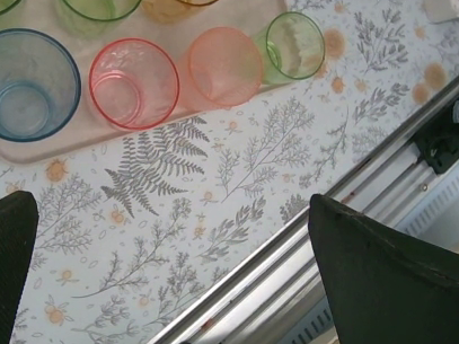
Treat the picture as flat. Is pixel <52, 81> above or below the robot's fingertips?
above
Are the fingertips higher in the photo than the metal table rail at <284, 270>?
yes
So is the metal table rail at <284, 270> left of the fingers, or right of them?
right
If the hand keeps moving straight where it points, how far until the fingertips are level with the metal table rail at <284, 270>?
15.1 centimetres
